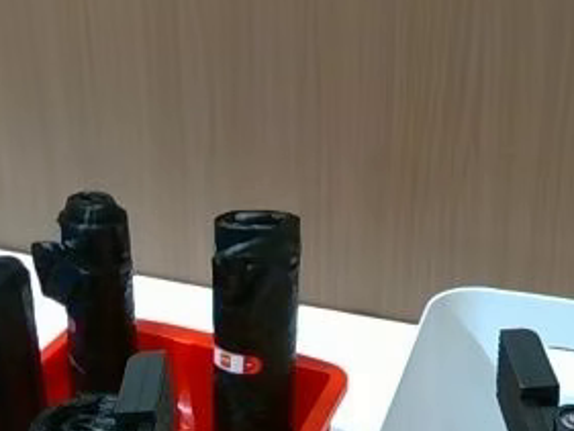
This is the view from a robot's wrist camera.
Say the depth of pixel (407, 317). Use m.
0.65 meters.
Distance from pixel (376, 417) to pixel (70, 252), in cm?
23 centimeters.
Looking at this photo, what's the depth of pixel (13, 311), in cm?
38 centimeters.
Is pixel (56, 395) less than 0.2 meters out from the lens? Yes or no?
No.
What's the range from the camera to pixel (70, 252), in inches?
18 inches.
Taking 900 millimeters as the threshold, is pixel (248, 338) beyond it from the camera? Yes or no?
No.
